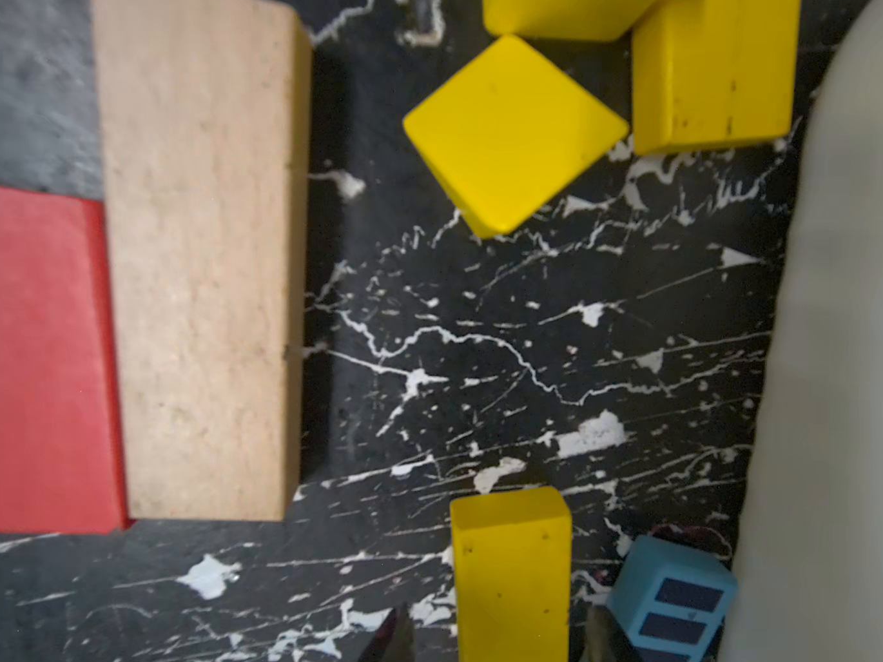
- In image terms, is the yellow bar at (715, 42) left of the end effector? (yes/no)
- no
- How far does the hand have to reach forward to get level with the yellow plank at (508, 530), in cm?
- 1.6 centimeters
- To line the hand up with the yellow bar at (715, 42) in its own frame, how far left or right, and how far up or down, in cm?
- right: 4.1 centimeters, up: 10.5 centimeters
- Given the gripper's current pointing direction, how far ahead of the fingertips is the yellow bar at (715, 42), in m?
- 0.040 meters
